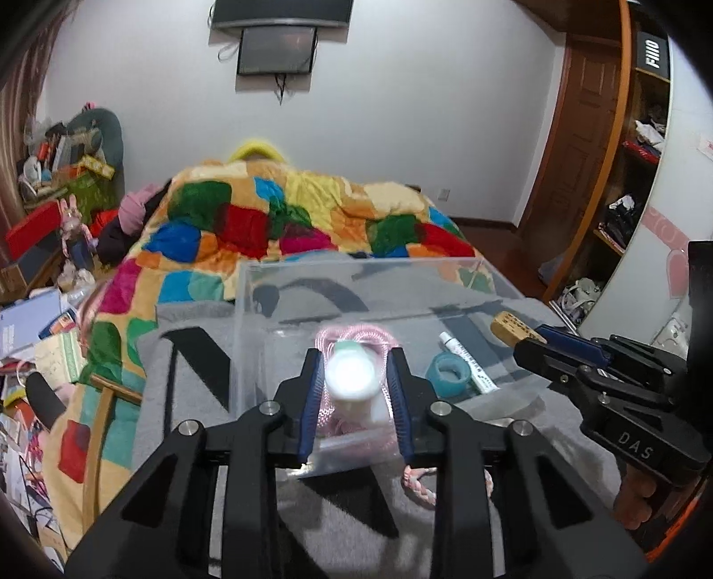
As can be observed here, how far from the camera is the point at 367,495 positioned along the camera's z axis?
0.146 metres

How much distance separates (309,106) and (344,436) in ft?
5.352

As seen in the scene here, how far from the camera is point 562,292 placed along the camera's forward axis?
1.267 meters

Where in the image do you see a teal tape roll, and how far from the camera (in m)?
[450,377], 0.225 m

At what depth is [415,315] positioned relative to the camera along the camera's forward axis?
0.307 m

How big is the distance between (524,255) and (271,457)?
2.343 meters

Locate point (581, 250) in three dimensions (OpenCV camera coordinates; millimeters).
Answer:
(1185, -202, 1071)

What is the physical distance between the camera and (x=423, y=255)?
0.620 metres

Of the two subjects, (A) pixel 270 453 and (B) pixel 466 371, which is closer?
(A) pixel 270 453

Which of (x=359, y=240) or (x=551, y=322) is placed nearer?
(x=551, y=322)

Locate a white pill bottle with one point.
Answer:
[352,379]

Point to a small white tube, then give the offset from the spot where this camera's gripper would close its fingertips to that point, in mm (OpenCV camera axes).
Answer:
[466, 361], offset (102, 33, 102)

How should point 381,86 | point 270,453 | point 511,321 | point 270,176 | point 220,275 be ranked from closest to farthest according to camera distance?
point 270,453 → point 511,321 → point 220,275 → point 270,176 → point 381,86

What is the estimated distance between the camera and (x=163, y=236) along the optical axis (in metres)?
0.494

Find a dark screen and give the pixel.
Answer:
[276,49]

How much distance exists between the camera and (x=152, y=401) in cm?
16.8

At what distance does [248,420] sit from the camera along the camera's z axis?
0.070 m

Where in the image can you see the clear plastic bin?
(486, 276)

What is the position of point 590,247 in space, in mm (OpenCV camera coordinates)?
(1286, -223, 1083)

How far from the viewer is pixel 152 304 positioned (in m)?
0.377

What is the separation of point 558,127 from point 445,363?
95.83 inches

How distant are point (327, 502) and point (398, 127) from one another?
180.9cm
